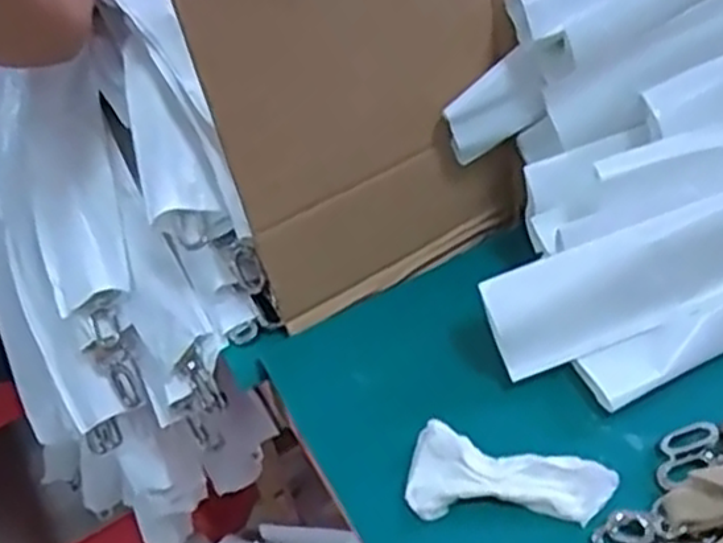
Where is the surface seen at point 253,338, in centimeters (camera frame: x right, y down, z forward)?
(-6.3, 4.0, 51.6)

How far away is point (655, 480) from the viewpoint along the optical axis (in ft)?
1.41

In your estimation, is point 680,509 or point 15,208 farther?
point 15,208

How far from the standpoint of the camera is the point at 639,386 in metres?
0.45

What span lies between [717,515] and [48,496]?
1.09 m

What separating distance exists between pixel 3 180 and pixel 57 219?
0.07 meters

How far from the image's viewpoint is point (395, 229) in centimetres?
51.5

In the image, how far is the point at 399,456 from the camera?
454 millimetres

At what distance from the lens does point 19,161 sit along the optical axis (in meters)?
0.63

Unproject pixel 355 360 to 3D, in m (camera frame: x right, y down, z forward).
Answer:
(-0.003, 0.050, 0.497)

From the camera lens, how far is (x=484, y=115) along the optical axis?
0.49 metres

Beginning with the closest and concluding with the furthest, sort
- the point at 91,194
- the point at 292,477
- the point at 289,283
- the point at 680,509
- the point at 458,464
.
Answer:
1. the point at 680,509
2. the point at 458,464
3. the point at 289,283
4. the point at 91,194
5. the point at 292,477

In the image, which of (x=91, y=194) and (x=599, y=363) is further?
(x=91, y=194)

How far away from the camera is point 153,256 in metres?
0.56

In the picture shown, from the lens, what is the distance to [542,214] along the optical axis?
489 millimetres

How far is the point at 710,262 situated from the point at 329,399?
218 millimetres

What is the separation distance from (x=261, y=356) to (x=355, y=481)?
95 mm

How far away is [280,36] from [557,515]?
268 mm

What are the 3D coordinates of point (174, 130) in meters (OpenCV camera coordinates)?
(-0.108, -0.082, 0.509)

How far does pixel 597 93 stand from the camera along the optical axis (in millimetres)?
471

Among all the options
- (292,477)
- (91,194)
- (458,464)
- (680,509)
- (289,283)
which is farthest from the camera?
(292,477)

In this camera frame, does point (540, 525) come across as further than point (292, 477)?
No

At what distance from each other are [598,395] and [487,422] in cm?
6.0
